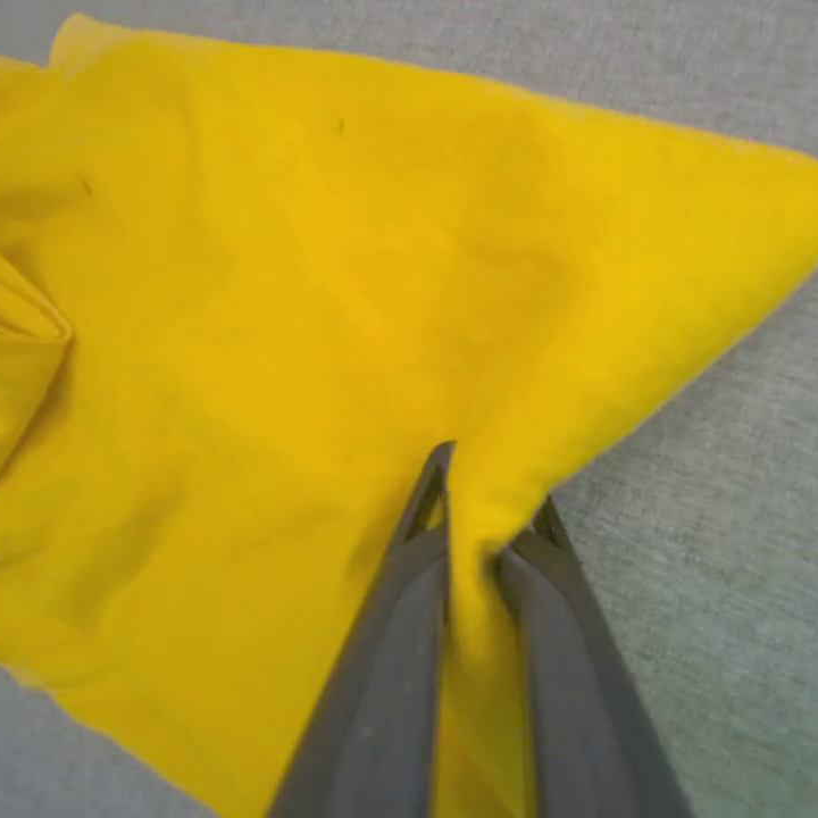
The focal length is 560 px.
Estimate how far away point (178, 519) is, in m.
0.132
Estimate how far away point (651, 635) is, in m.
0.101
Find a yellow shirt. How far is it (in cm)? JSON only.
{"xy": [276, 340], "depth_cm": 12.9}
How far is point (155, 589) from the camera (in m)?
0.132
